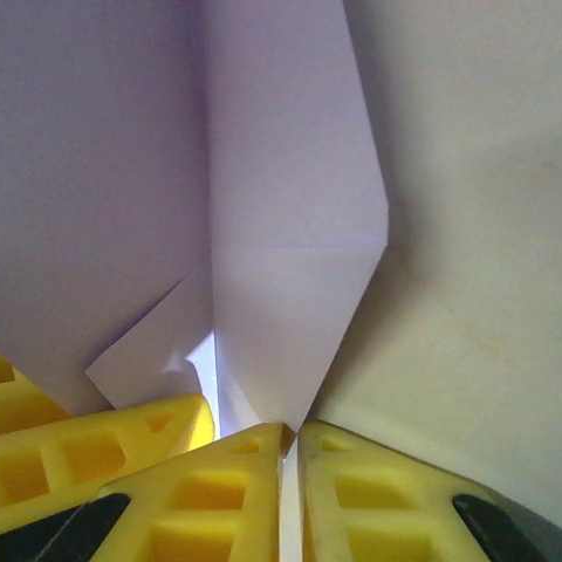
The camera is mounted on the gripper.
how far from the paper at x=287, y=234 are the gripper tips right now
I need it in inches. 1.7 in
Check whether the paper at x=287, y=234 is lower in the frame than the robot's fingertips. no
